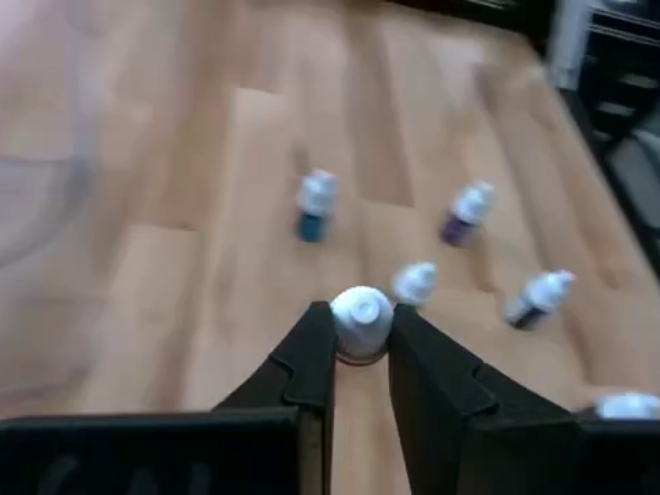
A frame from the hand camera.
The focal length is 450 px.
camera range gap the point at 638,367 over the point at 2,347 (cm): 7
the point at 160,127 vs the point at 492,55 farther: point at 492,55
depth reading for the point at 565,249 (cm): 32
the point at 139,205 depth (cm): 26
